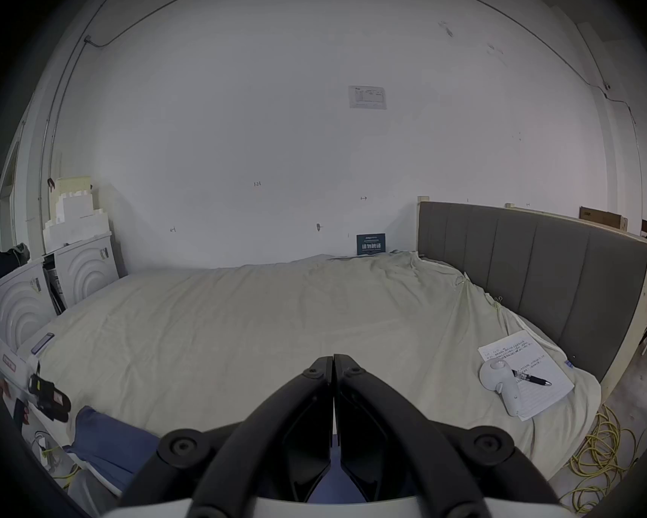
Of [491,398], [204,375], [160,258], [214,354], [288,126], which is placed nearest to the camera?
[491,398]

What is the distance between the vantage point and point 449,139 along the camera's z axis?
1098mm

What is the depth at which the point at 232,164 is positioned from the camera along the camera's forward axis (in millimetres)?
1135

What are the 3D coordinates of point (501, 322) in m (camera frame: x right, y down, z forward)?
(0.467, 0.165, 0.418)

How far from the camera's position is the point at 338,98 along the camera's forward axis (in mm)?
1042

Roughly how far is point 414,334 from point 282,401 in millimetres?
490

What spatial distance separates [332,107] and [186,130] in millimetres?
941

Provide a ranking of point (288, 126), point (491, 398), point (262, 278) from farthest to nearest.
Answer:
1. point (288, 126)
2. point (262, 278)
3. point (491, 398)

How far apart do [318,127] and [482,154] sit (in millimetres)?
1147

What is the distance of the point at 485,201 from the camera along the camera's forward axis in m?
1.204

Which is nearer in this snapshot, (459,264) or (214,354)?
(214,354)

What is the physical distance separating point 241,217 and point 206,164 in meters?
0.419

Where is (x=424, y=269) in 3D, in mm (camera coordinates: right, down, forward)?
(432, 44, 847)

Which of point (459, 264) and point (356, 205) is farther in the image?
point (356, 205)

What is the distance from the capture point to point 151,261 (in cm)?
127.0

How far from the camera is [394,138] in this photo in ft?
3.642

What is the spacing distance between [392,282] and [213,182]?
115.1cm

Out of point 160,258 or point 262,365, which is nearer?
point 262,365

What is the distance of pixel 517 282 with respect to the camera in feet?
1.394

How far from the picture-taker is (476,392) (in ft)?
0.905

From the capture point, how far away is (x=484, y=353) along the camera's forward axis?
0.353 m

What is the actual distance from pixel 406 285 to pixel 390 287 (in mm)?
62

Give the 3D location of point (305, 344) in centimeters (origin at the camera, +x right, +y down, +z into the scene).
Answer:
(-4.6, 20.5, 48.9)
